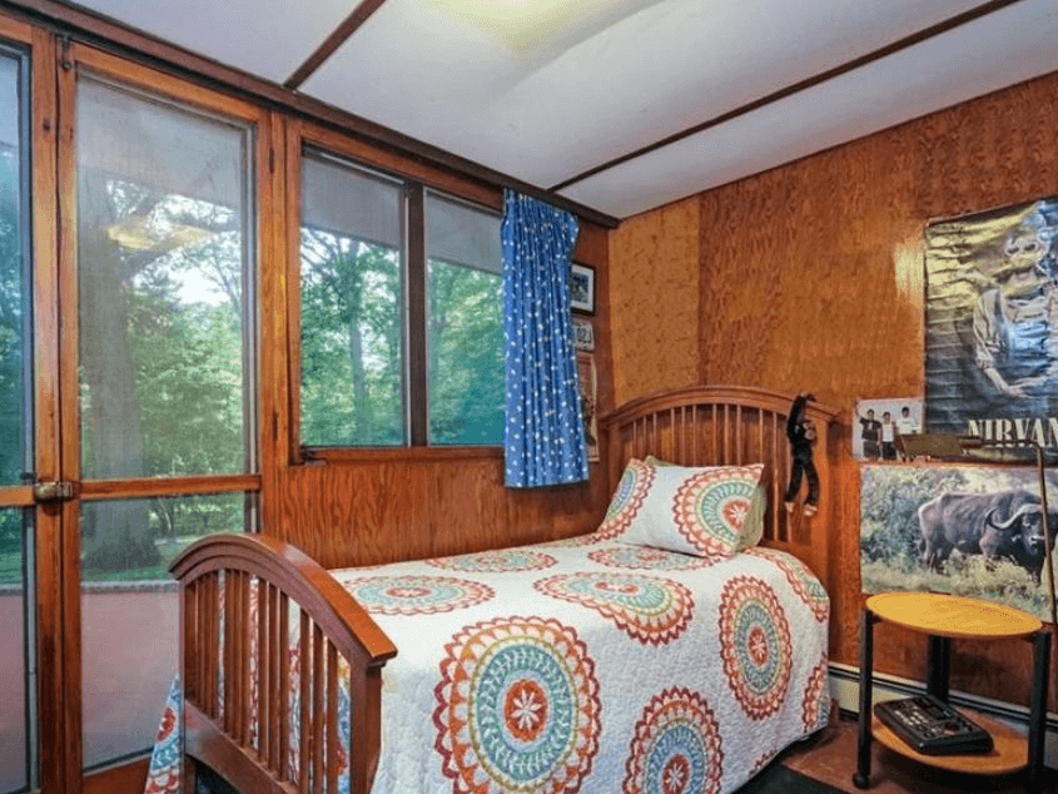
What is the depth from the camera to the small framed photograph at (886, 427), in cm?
252.3
